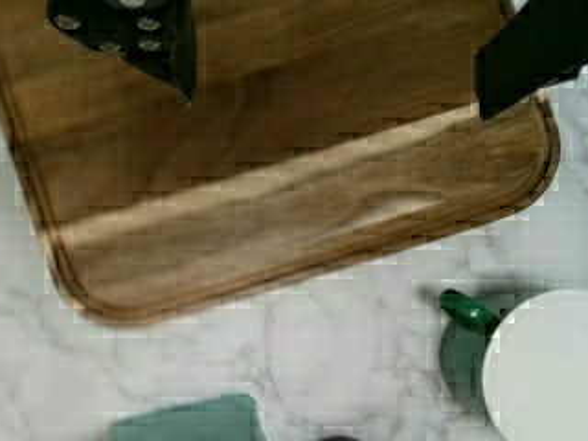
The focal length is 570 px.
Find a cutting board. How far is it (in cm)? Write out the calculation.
Position in the image: (265, 173)
Endpoints: (15, 163), (557, 163)
Span in the image = 557 - 15 = 542 px
Real span ≈ 40.7 cm
Depth = focal length · real span / span in the image = 570 · 40.7 / 542 = 42.8 cm
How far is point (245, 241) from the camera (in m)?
0.41
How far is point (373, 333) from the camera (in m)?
0.43
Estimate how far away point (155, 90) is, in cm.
41.8
